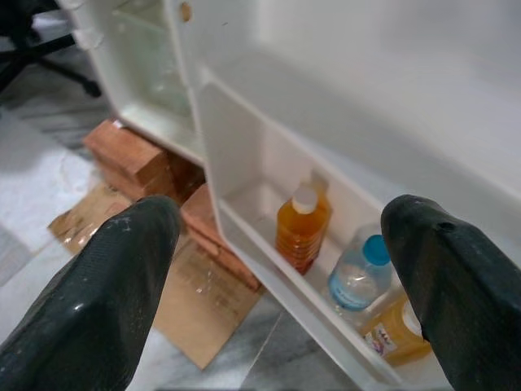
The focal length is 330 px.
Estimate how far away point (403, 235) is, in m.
0.089
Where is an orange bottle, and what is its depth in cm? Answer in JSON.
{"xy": [303, 230], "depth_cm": 42.1}
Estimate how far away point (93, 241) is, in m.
0.068
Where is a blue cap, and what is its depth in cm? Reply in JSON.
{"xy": [375, 251], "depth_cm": 36.8}
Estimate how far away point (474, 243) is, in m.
0.067
